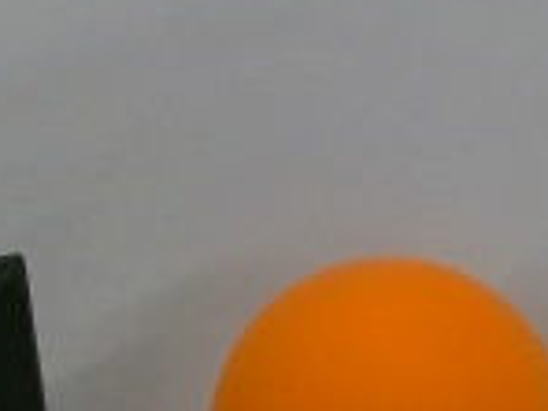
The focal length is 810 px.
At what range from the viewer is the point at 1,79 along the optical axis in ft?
0.456

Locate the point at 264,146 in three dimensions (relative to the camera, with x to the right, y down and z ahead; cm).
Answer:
(-0.1, -1.0, 13.5)

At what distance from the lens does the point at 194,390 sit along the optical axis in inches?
4.39

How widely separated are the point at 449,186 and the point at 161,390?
57 mm

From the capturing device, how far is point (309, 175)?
0.433ft

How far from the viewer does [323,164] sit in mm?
133

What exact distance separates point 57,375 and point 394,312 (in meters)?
0.054

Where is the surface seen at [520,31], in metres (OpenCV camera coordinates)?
(0.047, -0.033, 0.153)

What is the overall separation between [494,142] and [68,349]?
3.06 inches

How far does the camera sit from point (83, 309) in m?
0.117

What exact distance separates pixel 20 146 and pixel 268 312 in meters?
0.062

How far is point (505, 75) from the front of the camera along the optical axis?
147 millimetres

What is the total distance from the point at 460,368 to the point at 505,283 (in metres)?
0.050

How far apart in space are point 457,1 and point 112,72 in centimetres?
6.6

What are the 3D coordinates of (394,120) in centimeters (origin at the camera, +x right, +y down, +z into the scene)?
(2.1, -1.5, 13.9)

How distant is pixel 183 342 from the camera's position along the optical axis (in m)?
0.115

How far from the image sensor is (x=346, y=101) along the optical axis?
14.1cm

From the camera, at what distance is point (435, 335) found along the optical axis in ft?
0.259
